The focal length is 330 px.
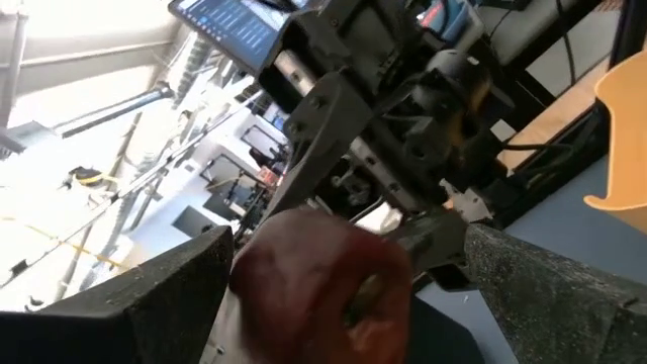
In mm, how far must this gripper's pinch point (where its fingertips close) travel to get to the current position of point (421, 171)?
82

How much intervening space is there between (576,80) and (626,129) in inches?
8.27

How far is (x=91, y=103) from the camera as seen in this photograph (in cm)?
416.1

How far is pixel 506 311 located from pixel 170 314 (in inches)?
3.32

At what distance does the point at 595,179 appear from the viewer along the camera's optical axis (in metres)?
0.38

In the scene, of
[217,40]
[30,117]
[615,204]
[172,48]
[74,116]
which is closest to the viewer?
[615,204]

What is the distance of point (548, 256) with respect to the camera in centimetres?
7.8

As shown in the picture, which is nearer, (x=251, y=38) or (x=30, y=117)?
(x=251, y=38)

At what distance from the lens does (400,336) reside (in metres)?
0.09

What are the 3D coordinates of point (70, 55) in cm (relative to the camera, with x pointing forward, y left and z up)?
(342.5, 270.4, 137.7)

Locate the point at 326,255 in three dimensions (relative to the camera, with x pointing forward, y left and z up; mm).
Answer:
(87, 0, -19)

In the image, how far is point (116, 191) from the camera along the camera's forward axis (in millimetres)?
4761

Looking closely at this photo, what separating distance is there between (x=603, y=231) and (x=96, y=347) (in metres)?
0.43

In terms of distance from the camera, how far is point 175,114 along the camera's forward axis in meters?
5.09

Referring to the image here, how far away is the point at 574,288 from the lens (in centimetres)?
6.6

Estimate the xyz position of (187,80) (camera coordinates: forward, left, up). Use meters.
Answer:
(4.965, 2.109, 1.598)

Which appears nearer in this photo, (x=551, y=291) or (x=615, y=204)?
(x=551, y=291)

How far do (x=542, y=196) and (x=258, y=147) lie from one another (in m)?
4.63

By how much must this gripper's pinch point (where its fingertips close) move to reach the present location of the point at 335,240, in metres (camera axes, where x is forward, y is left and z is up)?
(-0.020, 0.008, 0.004)

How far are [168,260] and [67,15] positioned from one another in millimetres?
4224

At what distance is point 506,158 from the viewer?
19.72 inches

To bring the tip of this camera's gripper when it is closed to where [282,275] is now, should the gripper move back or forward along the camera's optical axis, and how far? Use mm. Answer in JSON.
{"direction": "back", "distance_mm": 20}

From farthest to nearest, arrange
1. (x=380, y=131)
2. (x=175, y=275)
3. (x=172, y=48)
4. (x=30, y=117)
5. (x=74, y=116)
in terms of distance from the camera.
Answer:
(x=172, y=48), (x=74, y=116), (x=30, y=117), (x=380, y=131), (x=175, y=275)

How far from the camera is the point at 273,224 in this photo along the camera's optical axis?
10.1cm

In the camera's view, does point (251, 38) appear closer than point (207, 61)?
Yes

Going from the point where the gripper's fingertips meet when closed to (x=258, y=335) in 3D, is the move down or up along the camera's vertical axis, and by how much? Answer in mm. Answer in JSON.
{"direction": "down", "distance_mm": 21}
